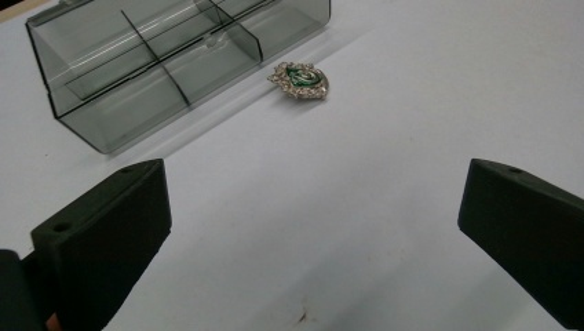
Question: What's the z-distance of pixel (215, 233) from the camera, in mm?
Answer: The camera is 154 mm from pixel (215, 233).

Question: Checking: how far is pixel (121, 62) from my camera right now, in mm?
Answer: The depth is 236 mm.

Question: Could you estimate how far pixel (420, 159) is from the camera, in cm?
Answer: Roughly 16 cm from the viewpoint.

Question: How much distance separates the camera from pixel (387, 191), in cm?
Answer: 15 cm from the camera.

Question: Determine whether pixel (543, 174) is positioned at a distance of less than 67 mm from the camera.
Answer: no

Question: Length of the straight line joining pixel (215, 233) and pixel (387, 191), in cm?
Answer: It comes to 9 cm.

